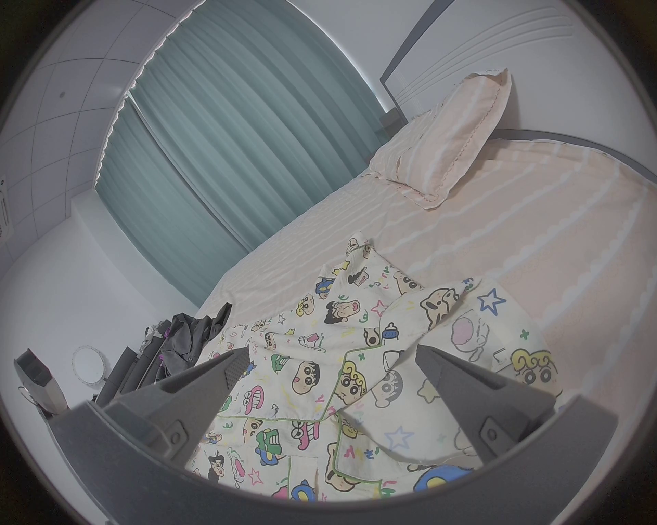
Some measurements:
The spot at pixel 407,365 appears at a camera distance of 15 centimetres.
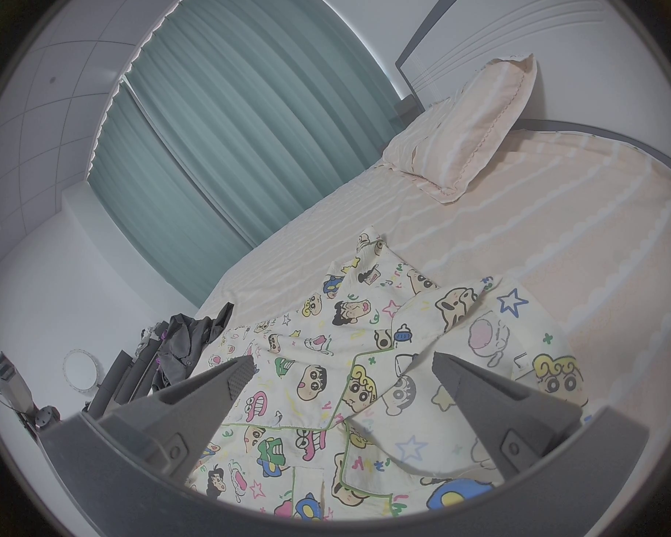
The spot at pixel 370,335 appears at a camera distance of 20 centimetres.
